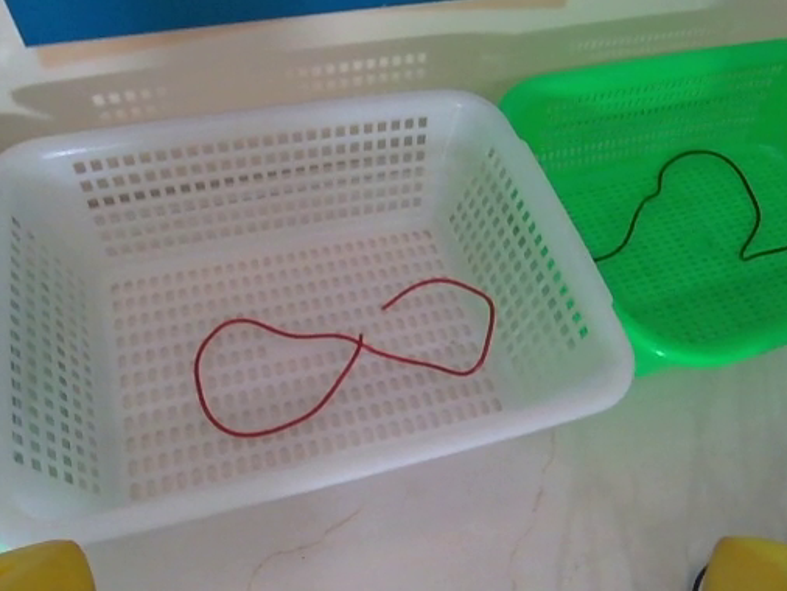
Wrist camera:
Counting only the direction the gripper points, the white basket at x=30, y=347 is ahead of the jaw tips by 0.238 m.
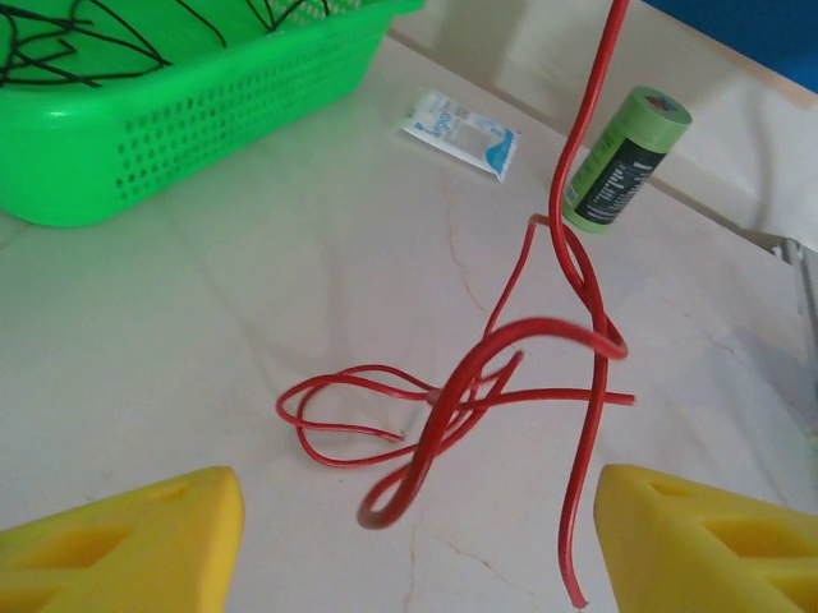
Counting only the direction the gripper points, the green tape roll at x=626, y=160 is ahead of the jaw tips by 0.315 m.
